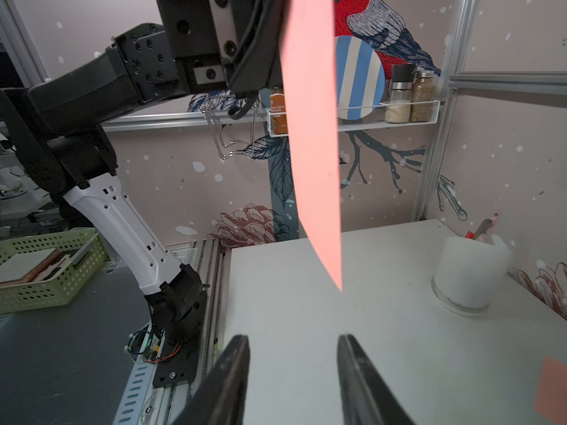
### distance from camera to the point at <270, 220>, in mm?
Approx. 804 millimeters

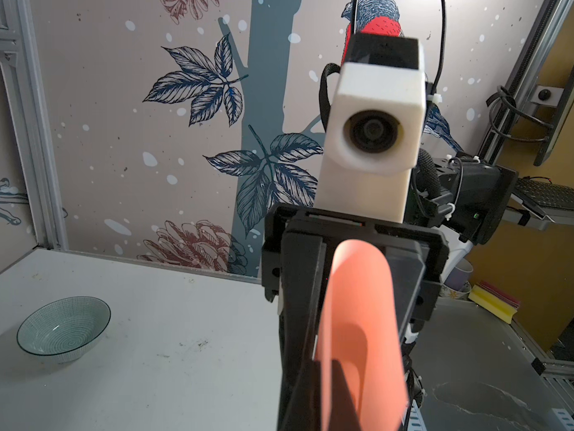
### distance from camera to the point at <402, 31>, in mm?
Approx. 559 millimeters

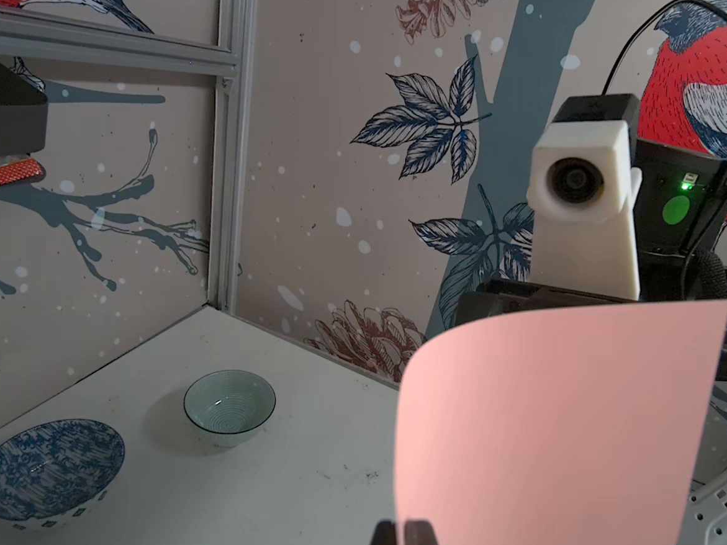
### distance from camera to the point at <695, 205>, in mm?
Approx. 222 millimeters

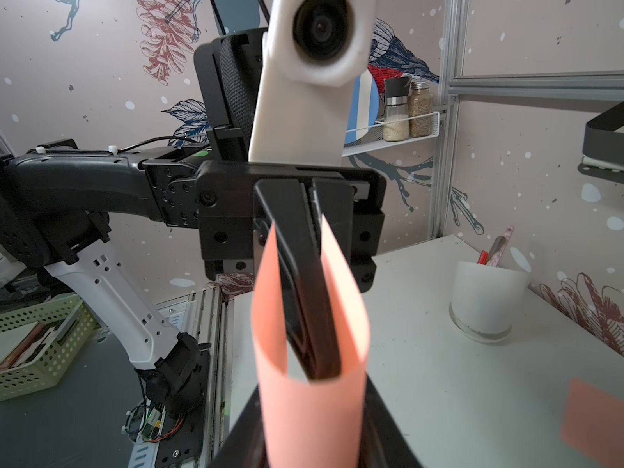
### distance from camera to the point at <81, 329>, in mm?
Approx. 673 millimeters

